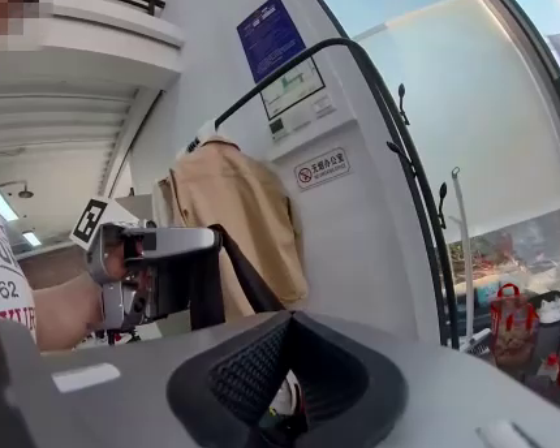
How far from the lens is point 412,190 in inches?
23.88

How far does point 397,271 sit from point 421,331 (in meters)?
0.30

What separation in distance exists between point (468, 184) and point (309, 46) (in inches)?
39.05

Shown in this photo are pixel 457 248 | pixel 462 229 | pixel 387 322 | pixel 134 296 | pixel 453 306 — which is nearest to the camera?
pixel 134 296

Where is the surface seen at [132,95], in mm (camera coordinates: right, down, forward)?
(-1486, -1235, 1493)

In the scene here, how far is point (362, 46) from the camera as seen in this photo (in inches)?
32.60

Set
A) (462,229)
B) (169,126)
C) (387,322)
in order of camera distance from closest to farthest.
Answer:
(462,229), (387,322), (169,126)

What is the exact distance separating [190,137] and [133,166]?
53.98 inches

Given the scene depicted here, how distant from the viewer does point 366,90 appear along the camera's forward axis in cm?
59.8

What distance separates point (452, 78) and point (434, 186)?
0.58 metres

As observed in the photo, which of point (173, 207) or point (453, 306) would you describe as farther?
point (173, 207)

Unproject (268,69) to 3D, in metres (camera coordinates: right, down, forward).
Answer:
(-0.066, -0.729, 0.786)

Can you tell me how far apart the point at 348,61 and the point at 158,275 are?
89.0cm

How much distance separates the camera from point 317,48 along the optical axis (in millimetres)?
486

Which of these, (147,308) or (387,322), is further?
(387,322)

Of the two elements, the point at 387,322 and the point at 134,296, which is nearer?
the point at 134,296

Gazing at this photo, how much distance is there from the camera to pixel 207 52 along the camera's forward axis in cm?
101.7

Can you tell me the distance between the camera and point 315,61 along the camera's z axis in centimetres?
66.4

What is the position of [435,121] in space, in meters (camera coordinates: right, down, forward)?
(0.768, -0.510, 0.736)

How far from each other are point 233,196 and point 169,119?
117.4cm

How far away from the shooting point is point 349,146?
71.3 cm

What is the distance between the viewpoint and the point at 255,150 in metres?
0.92

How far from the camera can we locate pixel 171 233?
7.68 inches
